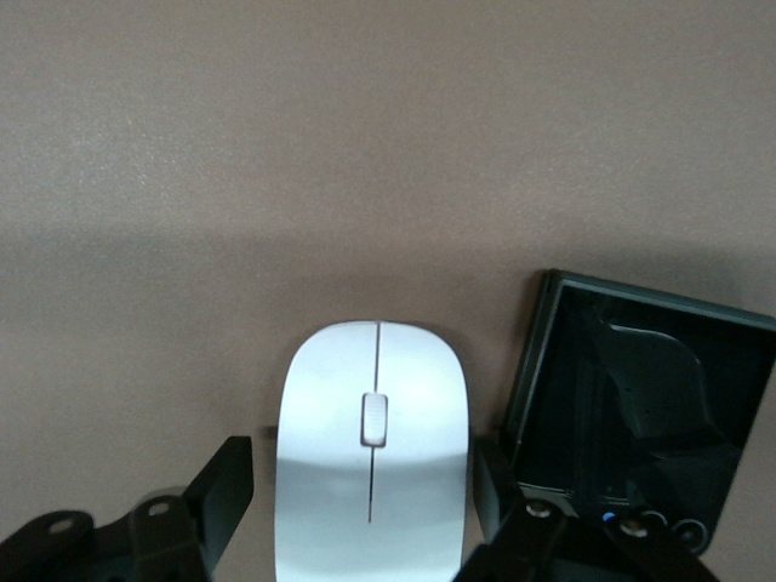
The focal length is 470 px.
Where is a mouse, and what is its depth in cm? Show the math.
Pixel: (372, 424)
Endpoints: (277, 451), (467, 451)
Size in pixels = 467 - 277 = 190 px
Real size ≈ 5.5 cm
Distance from the camera = focal length · real size / size in pixels = 470 · 5.5 / 190 = 13.6 cm
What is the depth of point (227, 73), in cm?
14.2
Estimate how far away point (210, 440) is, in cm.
15.7
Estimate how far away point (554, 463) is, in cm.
14.3
